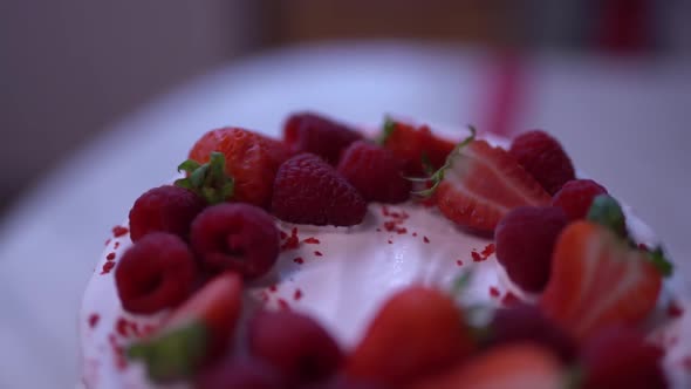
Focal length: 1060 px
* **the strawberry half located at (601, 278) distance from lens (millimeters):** 257
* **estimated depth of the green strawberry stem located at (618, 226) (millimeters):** 271
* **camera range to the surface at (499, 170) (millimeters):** 304
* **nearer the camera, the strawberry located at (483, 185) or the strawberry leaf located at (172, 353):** strawberry leaf
